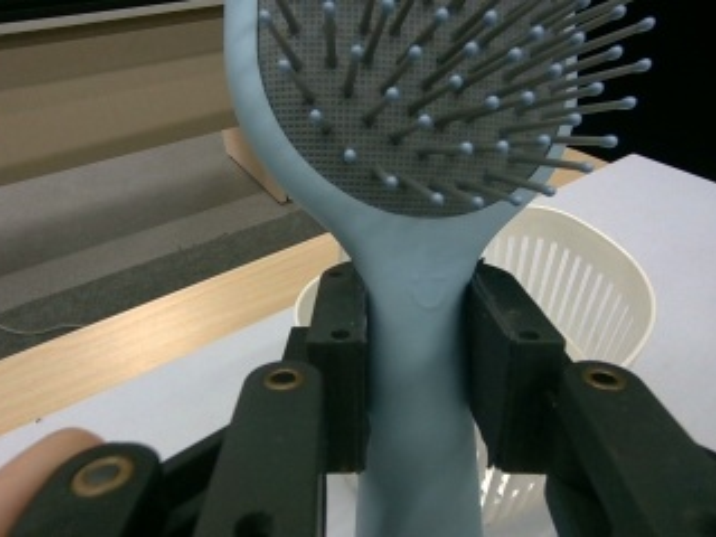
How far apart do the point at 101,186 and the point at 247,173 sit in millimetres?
606

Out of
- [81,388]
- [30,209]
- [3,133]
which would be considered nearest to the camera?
[81,388]

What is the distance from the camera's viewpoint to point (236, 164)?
7.129ft

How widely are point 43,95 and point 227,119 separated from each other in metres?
0.501

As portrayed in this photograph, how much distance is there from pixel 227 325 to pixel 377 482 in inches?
12.04

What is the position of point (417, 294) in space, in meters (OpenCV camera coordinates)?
(0.011, 0.005, 0.091)

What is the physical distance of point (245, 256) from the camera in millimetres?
1617

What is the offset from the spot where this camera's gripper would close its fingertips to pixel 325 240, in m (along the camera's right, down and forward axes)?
(-0.045, -0.033, 0.355)

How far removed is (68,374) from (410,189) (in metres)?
0.352

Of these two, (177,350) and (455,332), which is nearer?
(455,332)

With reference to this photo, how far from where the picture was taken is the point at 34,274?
159.1 centimetres

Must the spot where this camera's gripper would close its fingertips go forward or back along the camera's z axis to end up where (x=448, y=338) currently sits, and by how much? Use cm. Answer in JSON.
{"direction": "back", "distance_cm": 1.9}

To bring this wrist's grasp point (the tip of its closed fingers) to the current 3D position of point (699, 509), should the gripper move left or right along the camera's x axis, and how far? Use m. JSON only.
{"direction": "right", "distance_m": 0.020}

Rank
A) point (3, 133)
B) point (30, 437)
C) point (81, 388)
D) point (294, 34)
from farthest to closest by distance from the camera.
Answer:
point (3, 133)
point (81, 388)
point (30, 437)
point (294, 34)

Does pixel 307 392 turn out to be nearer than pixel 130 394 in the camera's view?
Yes

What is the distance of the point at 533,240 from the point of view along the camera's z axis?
0.270m

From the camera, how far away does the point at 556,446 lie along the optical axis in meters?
0.074

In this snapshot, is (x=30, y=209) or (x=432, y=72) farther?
(x=30, y=209)

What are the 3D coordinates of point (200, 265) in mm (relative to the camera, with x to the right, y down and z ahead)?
(-511, -11, 1589)

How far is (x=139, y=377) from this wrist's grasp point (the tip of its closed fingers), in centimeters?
26.4

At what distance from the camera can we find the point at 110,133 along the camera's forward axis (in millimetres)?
1438

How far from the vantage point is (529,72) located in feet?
0.282

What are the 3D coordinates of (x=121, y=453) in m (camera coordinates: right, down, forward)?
(-0.029, 0.023, 0.061)

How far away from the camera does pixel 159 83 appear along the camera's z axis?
1.418 meters

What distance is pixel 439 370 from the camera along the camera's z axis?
92mm

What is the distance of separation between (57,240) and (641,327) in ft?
6.423

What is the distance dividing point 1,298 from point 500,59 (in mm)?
1803
